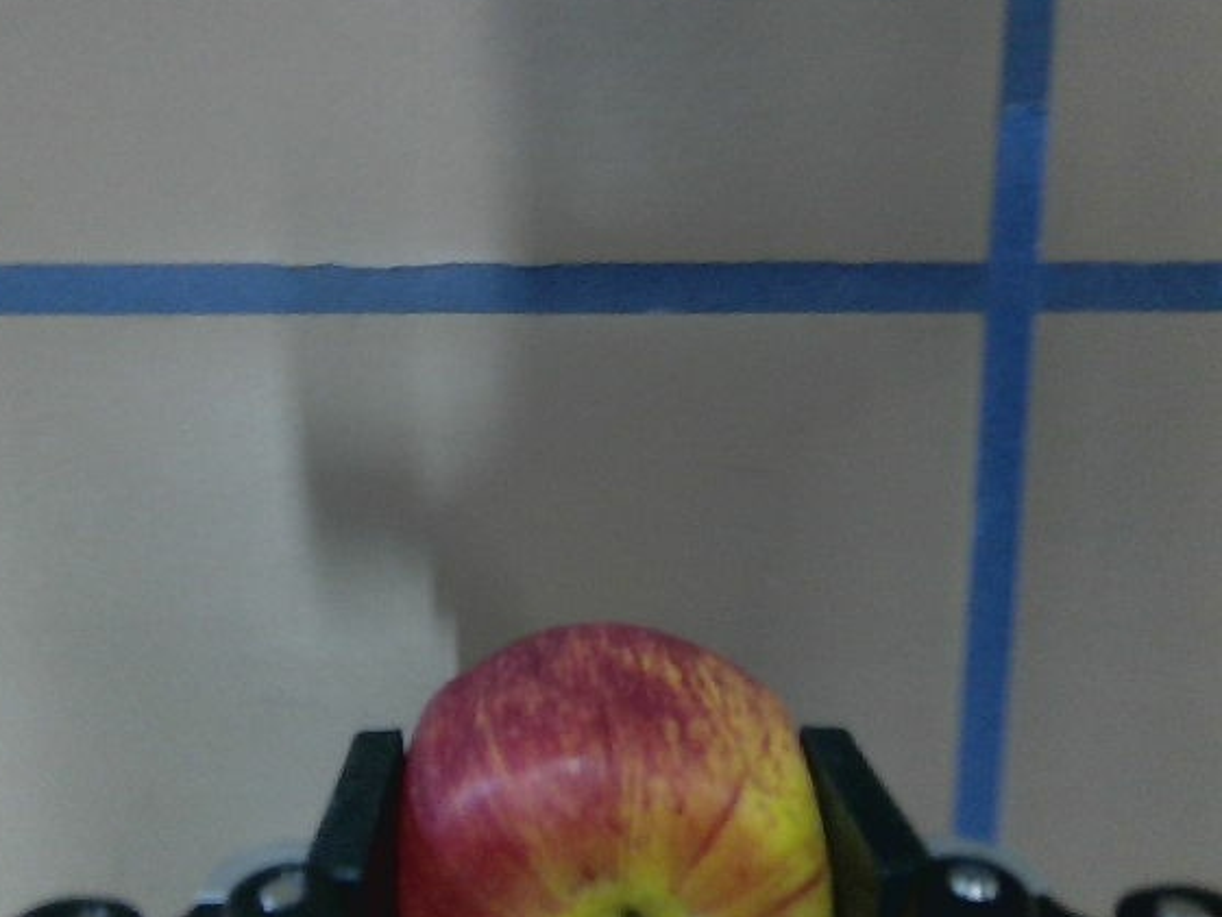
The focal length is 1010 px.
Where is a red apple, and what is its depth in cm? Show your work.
Pixel: (604, 774)
Edge pixels: (406, 774), (807, 774)
Apparent span = 807 - 406 = 401 px
True span ≈ 5.5 cm
Depth = focal length · true span / apparent span = 1010 · 5.5 / 401 = 13.9 cm
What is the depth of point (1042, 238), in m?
0.199
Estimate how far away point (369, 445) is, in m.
0.202
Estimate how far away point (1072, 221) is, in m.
0.199
